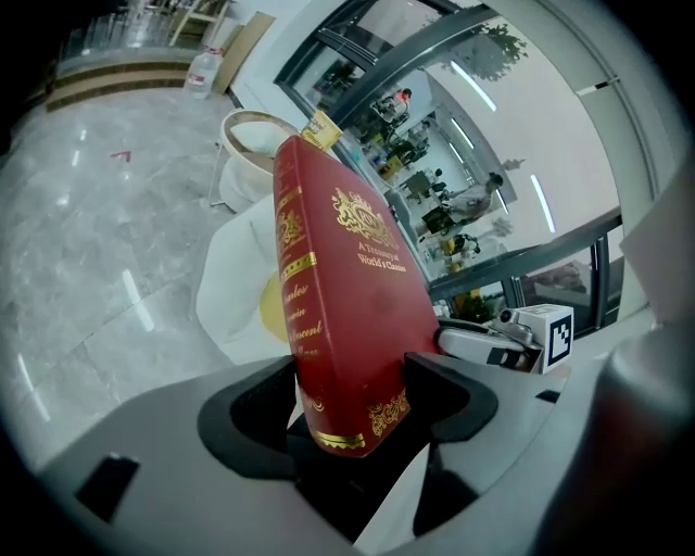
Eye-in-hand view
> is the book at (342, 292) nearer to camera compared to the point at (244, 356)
Yep.
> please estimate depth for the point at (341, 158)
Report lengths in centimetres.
About 112 centimetres.
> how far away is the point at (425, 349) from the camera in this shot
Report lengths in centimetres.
About 11 centimetres.
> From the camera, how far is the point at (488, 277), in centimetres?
About 94 centimetres.
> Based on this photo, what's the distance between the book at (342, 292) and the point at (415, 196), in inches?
About 176 inches.
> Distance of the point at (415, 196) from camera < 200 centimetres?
Nope.
